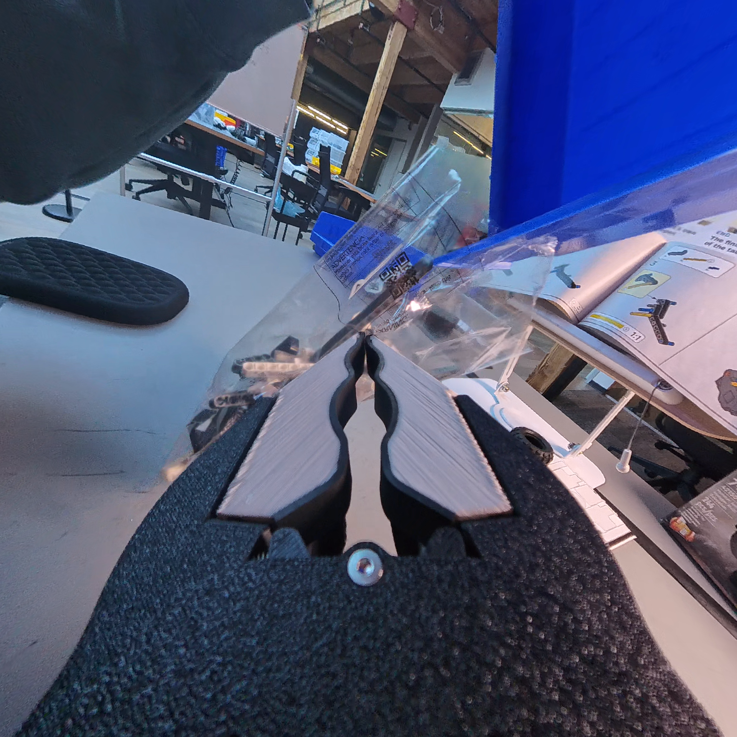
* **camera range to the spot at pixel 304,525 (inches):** 3
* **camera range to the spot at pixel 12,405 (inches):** 8
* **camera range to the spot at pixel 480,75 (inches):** 194
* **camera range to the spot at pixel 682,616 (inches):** 11
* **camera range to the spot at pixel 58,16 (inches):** 6
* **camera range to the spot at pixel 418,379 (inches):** 4
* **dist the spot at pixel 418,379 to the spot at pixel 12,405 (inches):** 11
